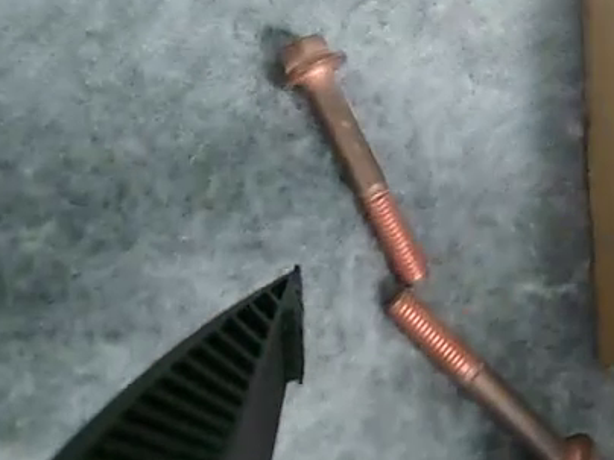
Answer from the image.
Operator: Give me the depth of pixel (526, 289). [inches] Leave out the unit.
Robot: 8.4
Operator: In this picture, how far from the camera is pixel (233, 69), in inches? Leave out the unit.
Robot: 7.9
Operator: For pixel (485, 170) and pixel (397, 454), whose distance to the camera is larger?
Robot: pixel (485, 170)
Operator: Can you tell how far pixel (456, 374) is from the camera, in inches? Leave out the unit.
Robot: 7.6
